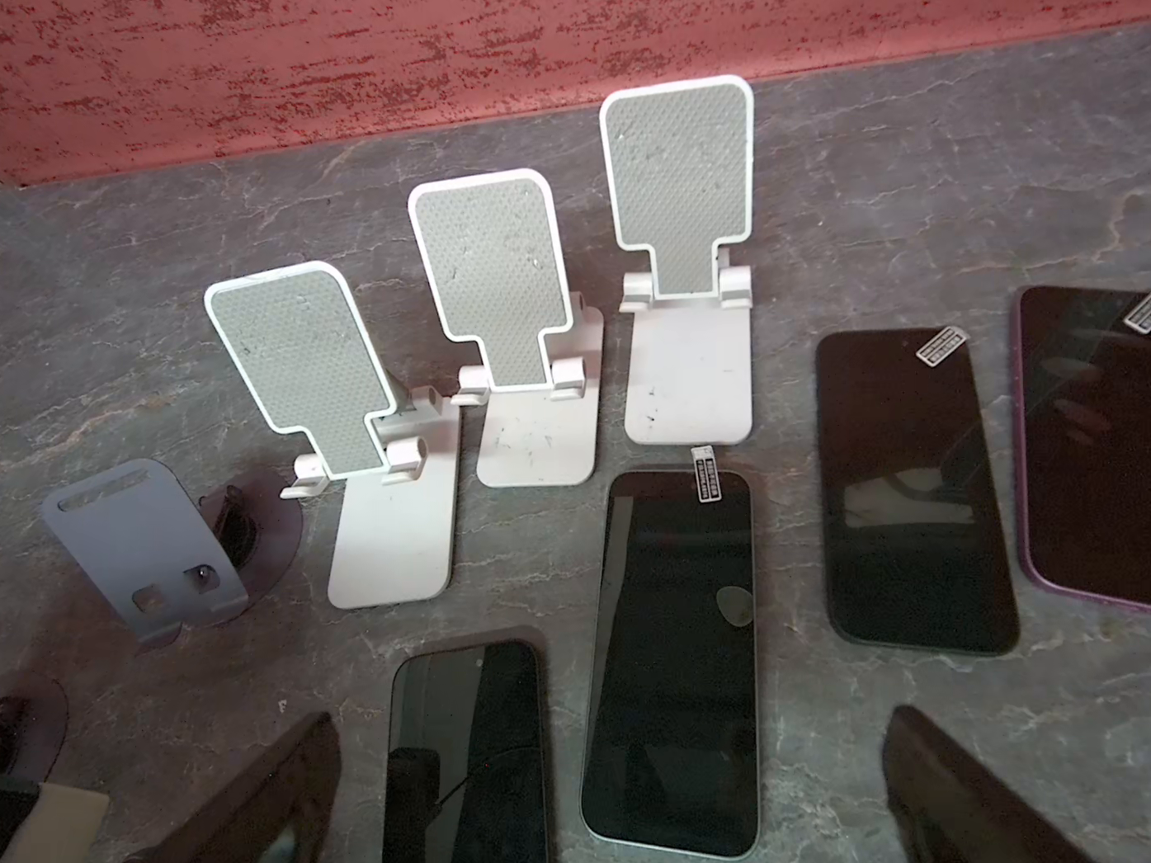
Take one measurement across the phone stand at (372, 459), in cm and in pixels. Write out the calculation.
Real size ≈ 15.7 cm
Edge pixels: (294, 265), (428, 598)
Size in the image = √((428 − 294)² + (598 − 265)²) = 359 px
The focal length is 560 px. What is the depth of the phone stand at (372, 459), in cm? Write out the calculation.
Distance from the camera = focal length × real size / size in the image = 560 × 15.7 / 359 = 24.5 cm
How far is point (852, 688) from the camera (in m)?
0.230
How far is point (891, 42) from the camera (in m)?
0.417
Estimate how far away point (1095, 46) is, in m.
0.365
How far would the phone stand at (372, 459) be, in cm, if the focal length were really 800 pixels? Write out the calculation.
Distance from the camera = focal length × real size / size in the image = 800 × 15.7 / 359 = 35.0 cm
